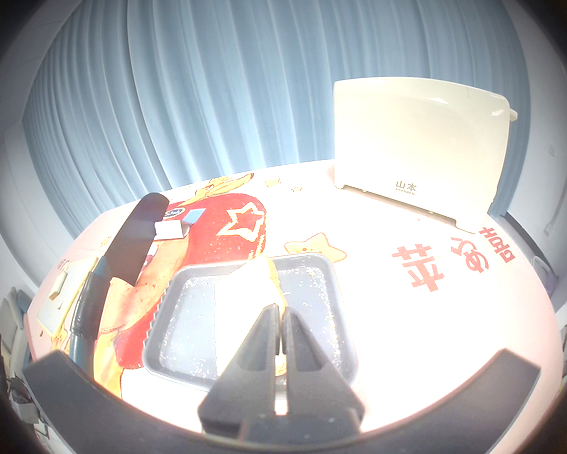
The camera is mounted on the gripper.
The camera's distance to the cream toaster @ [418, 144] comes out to 13 centimetres.
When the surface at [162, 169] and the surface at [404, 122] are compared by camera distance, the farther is the surface at [162, 169].
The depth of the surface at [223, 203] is 29 centimetres.
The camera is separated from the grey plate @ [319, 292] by 12 centimetres.
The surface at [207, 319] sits 11 centimetres from the camera.
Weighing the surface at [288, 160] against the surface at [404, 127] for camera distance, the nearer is the surface at [404, 127].
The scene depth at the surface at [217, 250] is 19 centimetres.
